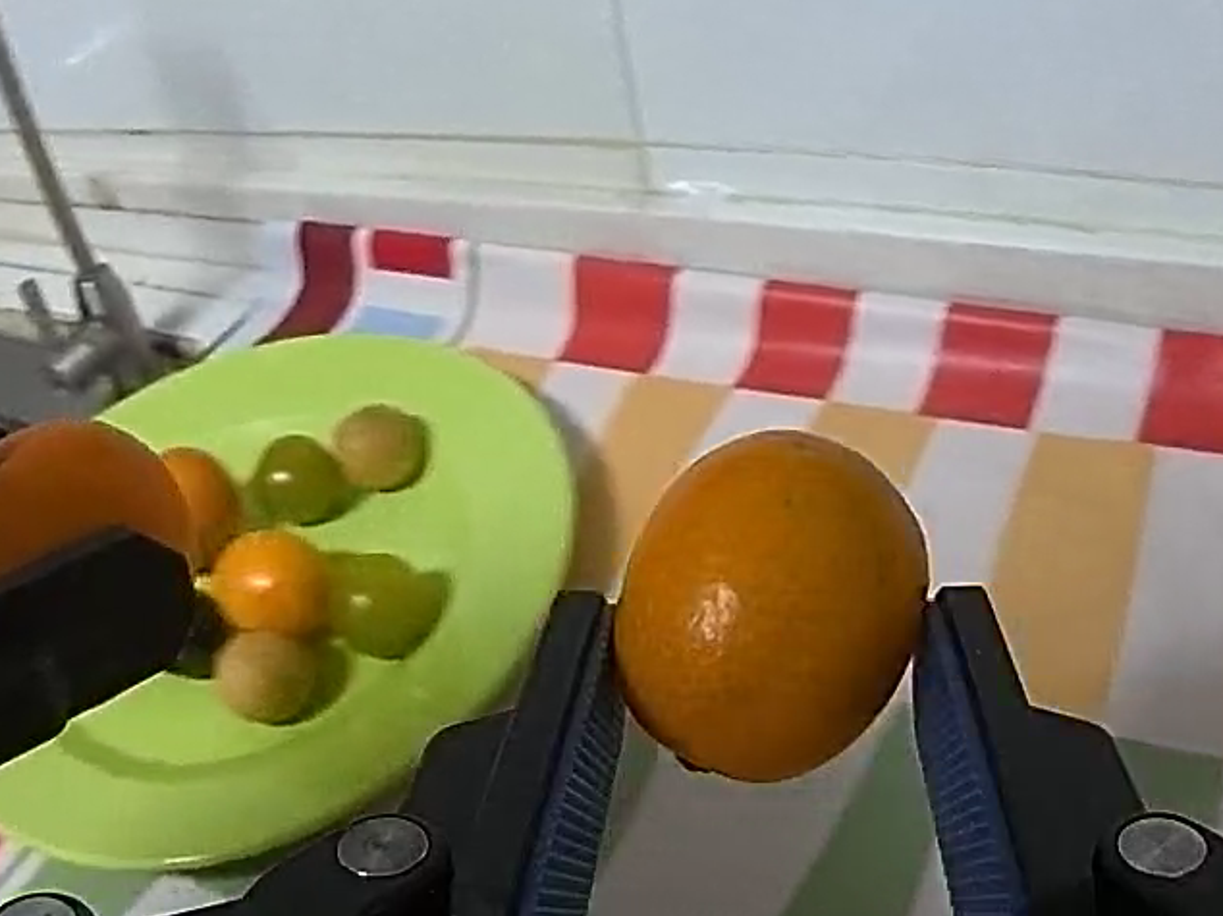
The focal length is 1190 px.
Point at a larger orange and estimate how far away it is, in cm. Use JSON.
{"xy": [766, 627], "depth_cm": 10.7}
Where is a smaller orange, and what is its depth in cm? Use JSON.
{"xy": [272, 583], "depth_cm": 30.4}
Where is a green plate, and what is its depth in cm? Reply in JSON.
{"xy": [155, 776], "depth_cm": 27.3}
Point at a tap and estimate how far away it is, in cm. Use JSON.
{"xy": [101, 348], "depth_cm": 43.9}
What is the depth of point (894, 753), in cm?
27.5
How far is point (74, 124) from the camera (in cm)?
53.6
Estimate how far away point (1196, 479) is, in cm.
33.7
